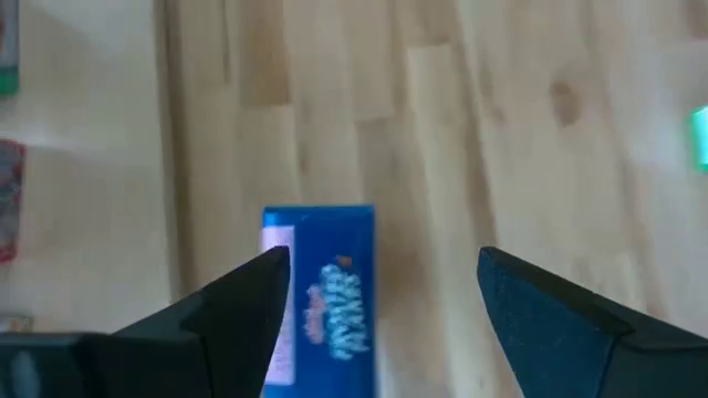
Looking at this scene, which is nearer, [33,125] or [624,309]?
[624,309]

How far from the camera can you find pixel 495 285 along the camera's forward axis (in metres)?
0.096

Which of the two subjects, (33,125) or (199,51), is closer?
(33,125)

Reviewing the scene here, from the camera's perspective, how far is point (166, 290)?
205 millimetres

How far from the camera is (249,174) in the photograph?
258mm

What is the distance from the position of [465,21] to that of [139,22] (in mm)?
225

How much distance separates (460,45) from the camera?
265mm

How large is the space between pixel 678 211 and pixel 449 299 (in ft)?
0.556

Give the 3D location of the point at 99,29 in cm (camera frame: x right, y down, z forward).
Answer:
(-16.5, -11.1, 22.8)

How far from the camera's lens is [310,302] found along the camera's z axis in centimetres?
12.2

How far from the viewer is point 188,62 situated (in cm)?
27.1

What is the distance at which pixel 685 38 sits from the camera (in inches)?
10.21

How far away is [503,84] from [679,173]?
0.136m

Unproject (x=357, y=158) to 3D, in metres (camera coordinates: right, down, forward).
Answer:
(0.001, -0.031, 0.257)

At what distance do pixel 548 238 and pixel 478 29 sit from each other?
161 millimetres

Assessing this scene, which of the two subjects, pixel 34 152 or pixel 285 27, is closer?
pixel 34 152

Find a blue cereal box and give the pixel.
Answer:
[322, 297]

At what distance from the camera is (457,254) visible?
0.806 ft
